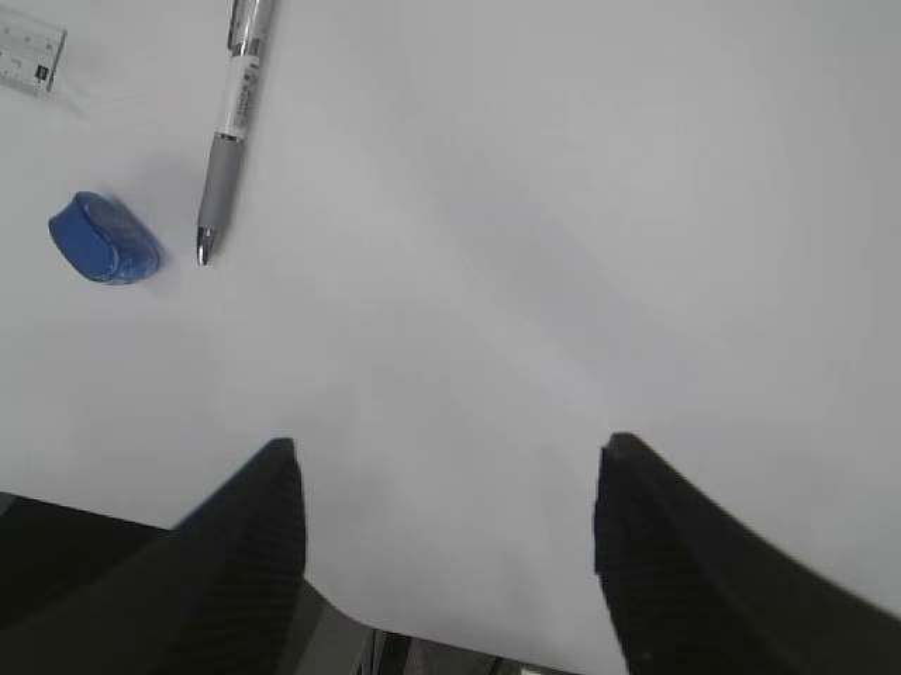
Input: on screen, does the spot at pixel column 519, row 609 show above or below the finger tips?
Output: below
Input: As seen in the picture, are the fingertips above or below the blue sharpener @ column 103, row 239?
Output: below
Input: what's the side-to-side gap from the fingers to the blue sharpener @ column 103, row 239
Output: left 13 cm
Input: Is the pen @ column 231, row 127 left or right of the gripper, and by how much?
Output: left 9 cm
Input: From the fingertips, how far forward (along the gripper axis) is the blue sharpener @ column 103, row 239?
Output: 16 cm
